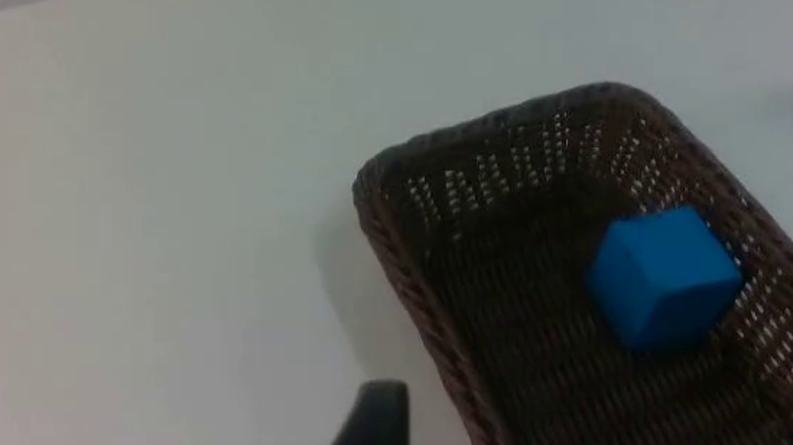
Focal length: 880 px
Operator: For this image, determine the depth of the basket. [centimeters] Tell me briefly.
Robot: Approximately 42.8 centimetres.
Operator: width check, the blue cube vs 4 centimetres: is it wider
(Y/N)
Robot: Y
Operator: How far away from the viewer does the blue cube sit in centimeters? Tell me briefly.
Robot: Maybe 44.2 centimetres.
